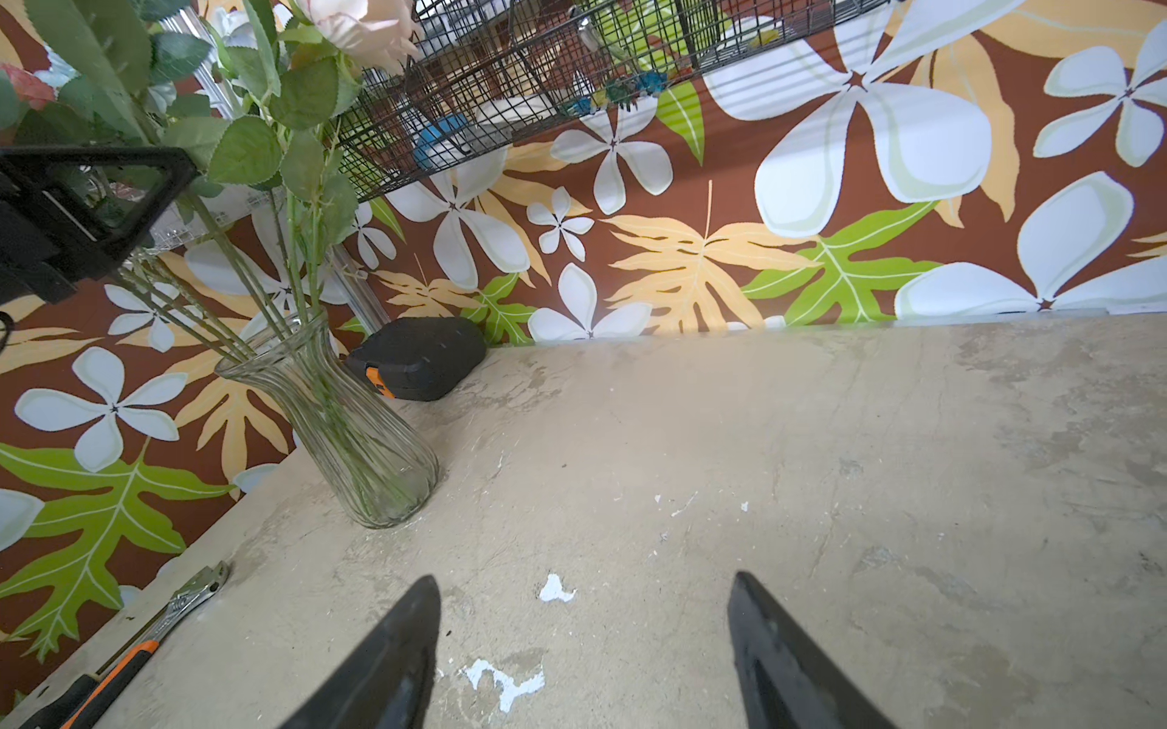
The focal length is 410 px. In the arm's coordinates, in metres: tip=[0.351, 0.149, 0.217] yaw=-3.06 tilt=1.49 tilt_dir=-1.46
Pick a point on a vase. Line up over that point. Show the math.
Vase: pixel (374, 459)
Where the gripper would land: below the image
Offset right in the image ≈ -0.262 m
Offset up in the image ≈ 0.246 m
Image right, in the arm's axes = (cos(yaw), sin(yaw)) = (cos(-3.06), sin(-3.06)) = (-0.997, -0.082)
Image up, in the arm's axes = (-sin(yaw), cos(yaw)) = (0.082, -0.997)
Move = offset right × image right + offset up × image up = -0.262 × (-0.997, -0.082) + 0.246 × (0.082, -0.997) = (0.281, -0.224) m
Goal = tip + move = (0.351, 0.149) + (0.281, -0.224) = (0.632, -0.075) m
Distance to move = √(0.281² + (-0.224)²) = 0.359 m
Lined up before the move (within 0.02 m)? 0.359 ≥ 0.02, so no
